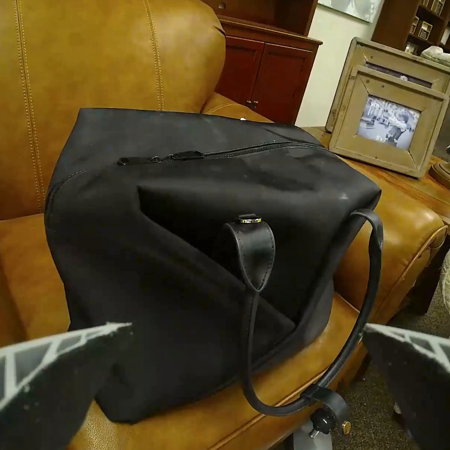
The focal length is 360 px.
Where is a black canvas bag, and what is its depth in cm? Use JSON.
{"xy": [201, 230], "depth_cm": 30.1}
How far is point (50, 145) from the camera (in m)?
0.672
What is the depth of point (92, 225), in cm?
29.0
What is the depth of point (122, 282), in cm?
31.8
